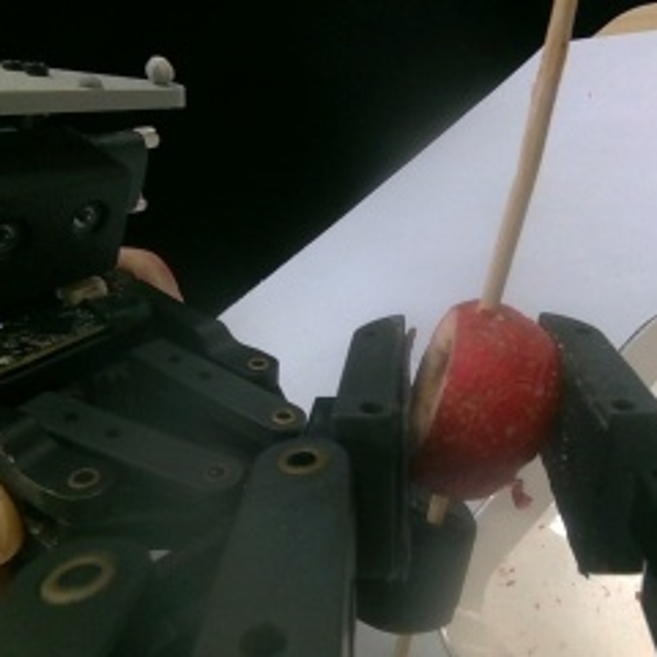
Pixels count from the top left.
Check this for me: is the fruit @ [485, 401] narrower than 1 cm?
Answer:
no
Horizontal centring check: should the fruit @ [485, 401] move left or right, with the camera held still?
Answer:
left
